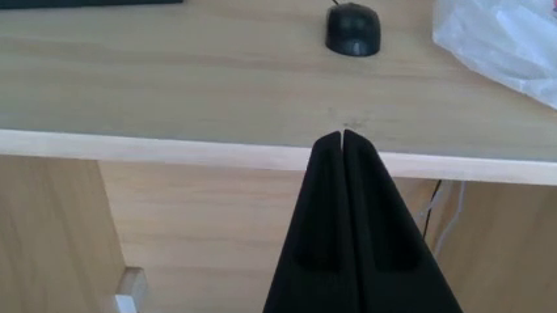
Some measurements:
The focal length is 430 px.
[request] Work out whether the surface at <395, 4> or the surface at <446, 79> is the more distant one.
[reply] The surface at <395, 4>
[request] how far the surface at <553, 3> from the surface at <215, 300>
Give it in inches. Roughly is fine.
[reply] 40 inches
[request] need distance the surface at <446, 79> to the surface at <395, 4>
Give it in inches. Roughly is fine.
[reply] 8 inches
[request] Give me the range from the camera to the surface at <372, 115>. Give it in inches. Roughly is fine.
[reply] 11 inches
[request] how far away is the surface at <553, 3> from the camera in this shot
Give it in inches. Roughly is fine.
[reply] 19 inches
